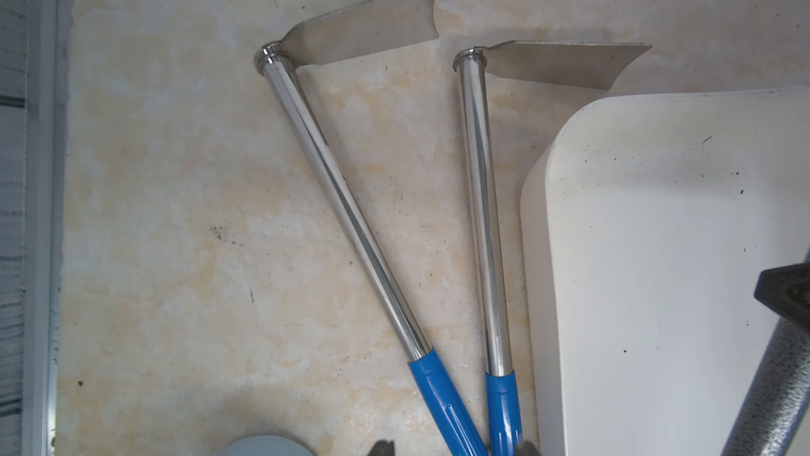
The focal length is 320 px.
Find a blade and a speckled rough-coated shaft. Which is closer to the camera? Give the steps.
Blade: pixel (388, 22), depth ≈ 23.1 cm
Speckled rough-coated shaft: pixel (793, 365), depth ≈ 14.8 cm
Comparison: 14.8 < 23.1
Closer to the camera: speckled rough-coated shaft
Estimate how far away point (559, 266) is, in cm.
27.7
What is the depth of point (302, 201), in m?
0.257
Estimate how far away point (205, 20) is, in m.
0.244
